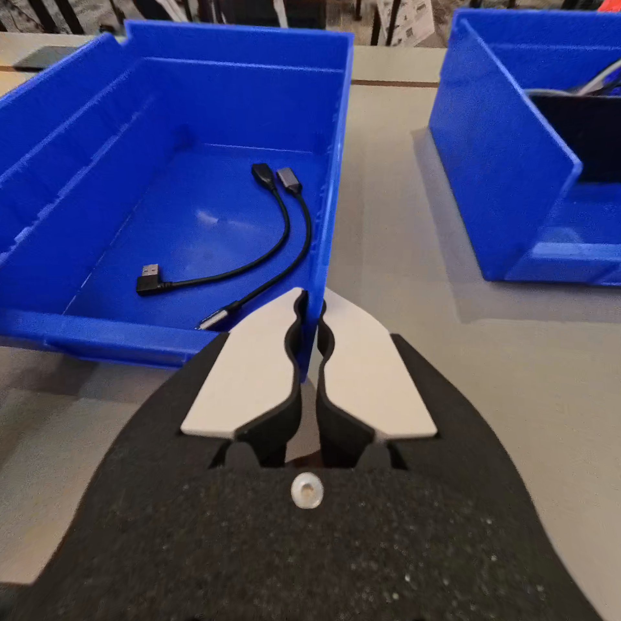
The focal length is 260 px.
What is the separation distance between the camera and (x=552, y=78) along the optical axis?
1.001ft

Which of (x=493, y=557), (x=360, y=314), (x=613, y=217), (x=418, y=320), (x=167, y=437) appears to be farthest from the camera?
(x=613, y=217)

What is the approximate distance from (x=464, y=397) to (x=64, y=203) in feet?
0.910

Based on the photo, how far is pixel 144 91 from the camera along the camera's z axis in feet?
0.850

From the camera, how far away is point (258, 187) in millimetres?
278

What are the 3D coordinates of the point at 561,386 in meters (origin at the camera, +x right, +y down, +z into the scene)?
(0.171, 0.052, 0.178)

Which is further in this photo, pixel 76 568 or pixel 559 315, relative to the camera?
pixel 559 315

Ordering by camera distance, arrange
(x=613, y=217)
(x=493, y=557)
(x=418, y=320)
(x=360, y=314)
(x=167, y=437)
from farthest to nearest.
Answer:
(x=613, y=217) → (x=418, y=320) → (x=360, y=314) → (x=167, y=437) → (x=493, y=557)

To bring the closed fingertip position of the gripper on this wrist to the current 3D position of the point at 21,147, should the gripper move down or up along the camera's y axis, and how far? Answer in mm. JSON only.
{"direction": "up", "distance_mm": 97}

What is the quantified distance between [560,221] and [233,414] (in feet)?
1.137

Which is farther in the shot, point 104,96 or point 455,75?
point 455,75

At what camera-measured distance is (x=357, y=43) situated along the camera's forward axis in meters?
2.561

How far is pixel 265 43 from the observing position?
0.788 ft

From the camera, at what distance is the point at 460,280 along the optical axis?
22.3 centimetres

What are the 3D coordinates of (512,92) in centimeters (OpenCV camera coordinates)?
(13.9, -15.0, 17.9)

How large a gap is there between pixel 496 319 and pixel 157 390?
23.1cm

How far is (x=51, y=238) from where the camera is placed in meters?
0.188

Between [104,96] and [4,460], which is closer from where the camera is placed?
[4,460]

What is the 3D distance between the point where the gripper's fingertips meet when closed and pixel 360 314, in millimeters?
45

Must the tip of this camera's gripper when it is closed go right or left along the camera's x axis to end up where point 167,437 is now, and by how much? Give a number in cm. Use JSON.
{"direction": "left", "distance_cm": 3.3}

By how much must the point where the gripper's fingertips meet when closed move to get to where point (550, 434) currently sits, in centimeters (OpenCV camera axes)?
(15.1, 8.7, 1.9)

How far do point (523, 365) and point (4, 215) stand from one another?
1.173 ft

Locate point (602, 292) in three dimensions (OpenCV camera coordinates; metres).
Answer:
(0.244, -0.015, 0.218)

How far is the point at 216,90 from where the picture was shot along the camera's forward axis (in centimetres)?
27.1

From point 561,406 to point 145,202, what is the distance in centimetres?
38.6

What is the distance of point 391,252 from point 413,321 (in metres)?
0.071

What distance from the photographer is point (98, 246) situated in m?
0.225
